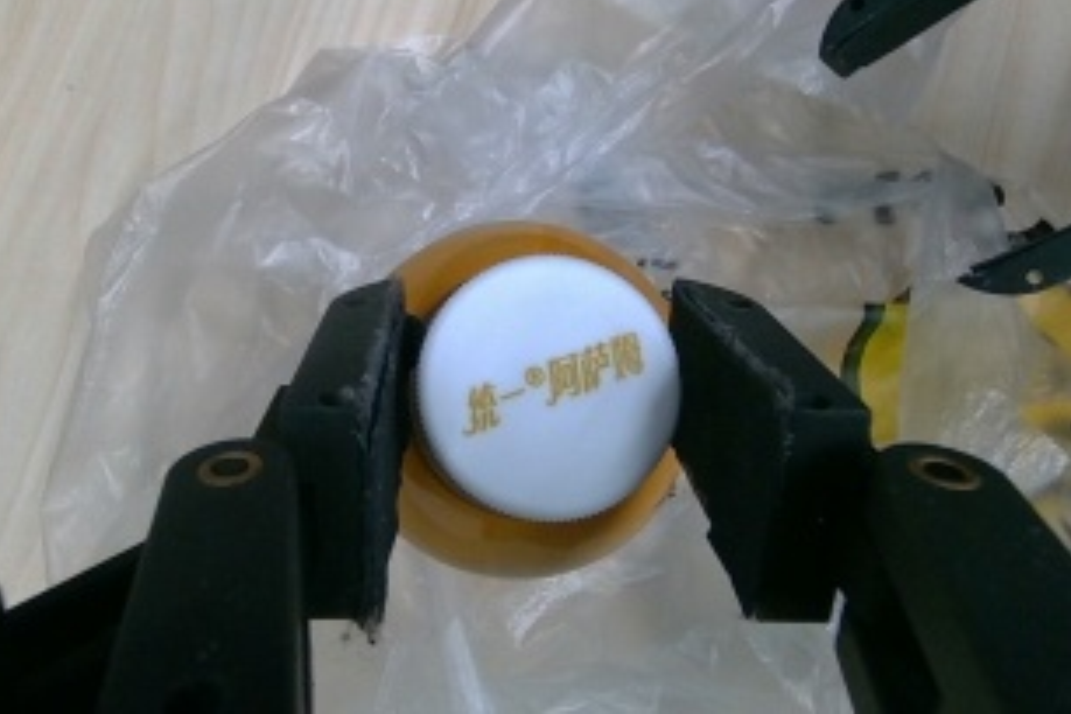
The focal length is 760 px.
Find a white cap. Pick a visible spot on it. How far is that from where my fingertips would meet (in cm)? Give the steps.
Where the fingertips would meet: pixel (537, 344), depth ~ 11.4 cm
White cap: pixel (547, 376), depth ~ 9.1 cm
Ahead = object depth - fingertip depth = 9.1 - 11.4 = -2.3 cm
Right of the fingertips ~ -0.1 cm
Down from the fingertips ~ 0.2 cm
Straight-line distance = sqrt(ahead**2 + right**2 + down**2) = sqrt((-2.3)**2 + (-0.1)**2 + 0.2**2) = 2.3 cm
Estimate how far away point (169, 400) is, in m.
0.20
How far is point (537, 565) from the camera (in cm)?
10.1
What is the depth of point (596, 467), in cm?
9.1
